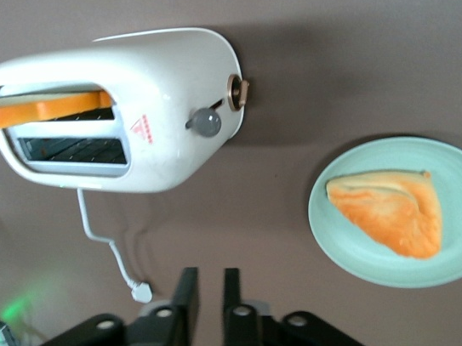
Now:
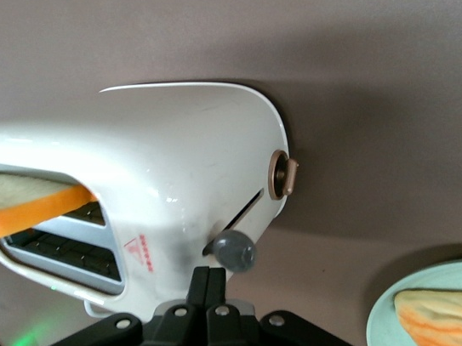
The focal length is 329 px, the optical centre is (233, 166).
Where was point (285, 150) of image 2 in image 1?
[239, 75]
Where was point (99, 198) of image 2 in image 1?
[111, 95]
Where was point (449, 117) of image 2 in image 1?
[350, 42]
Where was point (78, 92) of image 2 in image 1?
[64, 48]
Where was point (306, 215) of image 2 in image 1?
[259, 131]
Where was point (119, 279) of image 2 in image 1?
[125, 162]
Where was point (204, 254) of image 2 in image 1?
[187, 127]
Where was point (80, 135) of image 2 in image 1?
[94, 52]
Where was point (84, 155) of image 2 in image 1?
[100, 63]
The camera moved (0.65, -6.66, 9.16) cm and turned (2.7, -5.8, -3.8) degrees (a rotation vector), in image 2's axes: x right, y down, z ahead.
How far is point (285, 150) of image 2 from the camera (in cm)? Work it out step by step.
In image 1: (239, 75)
Lens distortion: small
Corrected for the turn = (239, 75) rotated by (-2.7, 5.8, 3.8) degrees = (278, 93)
Parallax in y = 93 - 150 = -57 px
Pixels from centre = 93 - 166 = -73 px
Depth = (focal length × move down - pixels from centre × move ahead) / parallax = (329 × (-6.66) - (-73) × 9.16) / (-57) = (-2191.14 - (-668.68)) / (-57) = -1522.46 / (-57) = 26.7 cm
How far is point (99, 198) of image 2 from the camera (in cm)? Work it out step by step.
In image 1: (111, 95)
Lens distortion: small
Corrected for the turn = (111, 95) rotated by (-2.7, 5.8, 3.8) degrees = (153, 106)
Parallax in y = 106 - 198 = -92 px
Pixels from centre = 106 - 166 = -60 px
Depth = (focal length × move down - pixels from centre × move ahead) / parallax = (329 × (-6.66) - (-60) × 9.16) / (-92) = (-2191.14 - (-549.6)) / (-92) = -1641.54 / (-92) = 17.8 cm
